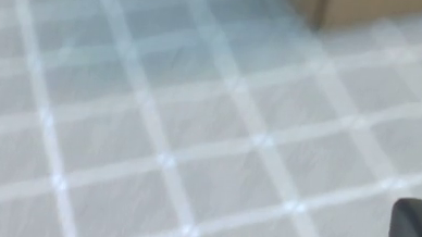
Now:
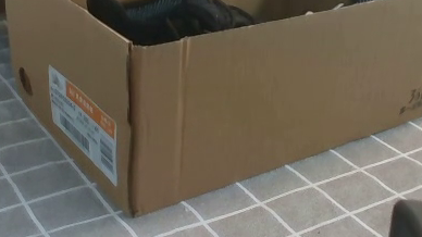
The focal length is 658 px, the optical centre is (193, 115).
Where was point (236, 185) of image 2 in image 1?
out of view
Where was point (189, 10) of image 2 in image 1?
out of view
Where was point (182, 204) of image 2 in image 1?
[378, 26]
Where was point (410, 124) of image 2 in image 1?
out of view
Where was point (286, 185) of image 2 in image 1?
out of view
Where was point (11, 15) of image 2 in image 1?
out of view
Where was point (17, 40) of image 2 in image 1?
out of view
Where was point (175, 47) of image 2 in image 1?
out of view
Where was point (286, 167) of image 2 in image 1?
out of view
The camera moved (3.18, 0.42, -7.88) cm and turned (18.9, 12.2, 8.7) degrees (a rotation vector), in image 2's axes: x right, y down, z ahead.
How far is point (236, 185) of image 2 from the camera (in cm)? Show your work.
In image 1: out of view, so can't triangulate
Depth: about 49.2 cm
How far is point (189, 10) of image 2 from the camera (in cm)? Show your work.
In image 1: out of view, so can't triangulate
Depth: about 57.5 cm
